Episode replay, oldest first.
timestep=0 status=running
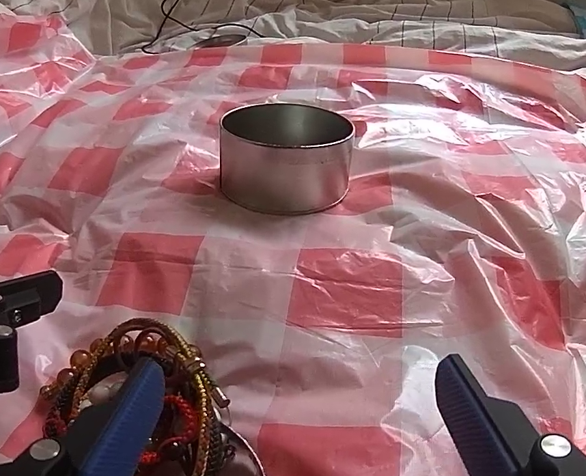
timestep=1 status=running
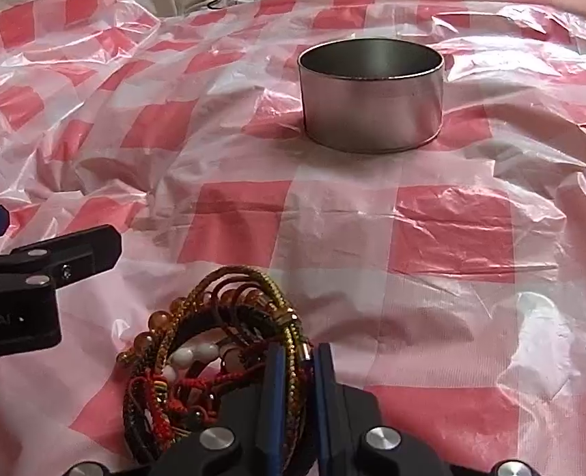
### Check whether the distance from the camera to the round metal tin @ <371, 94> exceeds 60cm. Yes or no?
No.

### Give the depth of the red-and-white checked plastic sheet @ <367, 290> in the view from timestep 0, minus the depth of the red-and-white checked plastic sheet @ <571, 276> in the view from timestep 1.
6.6cm.

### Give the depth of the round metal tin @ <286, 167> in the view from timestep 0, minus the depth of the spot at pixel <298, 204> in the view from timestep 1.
5.4cm.

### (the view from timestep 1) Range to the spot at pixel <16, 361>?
Approximately 16.5cm.

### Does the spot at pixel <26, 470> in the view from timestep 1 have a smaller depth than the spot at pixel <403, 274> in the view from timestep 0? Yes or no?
Yes.

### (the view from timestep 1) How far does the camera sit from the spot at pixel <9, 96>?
Approximately 34.0cm.

